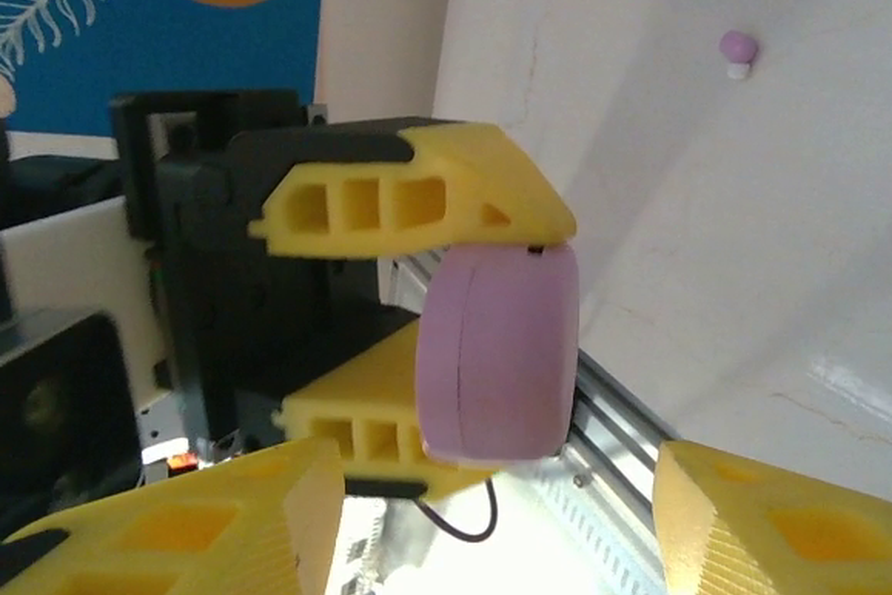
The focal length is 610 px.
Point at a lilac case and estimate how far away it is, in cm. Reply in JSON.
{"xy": [498, 338], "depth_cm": 10.9}
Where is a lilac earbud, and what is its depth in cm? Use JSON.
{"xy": [737, 45], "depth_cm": 33.9}
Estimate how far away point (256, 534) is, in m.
0.063
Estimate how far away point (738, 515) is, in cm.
6.7
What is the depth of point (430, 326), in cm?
11.2
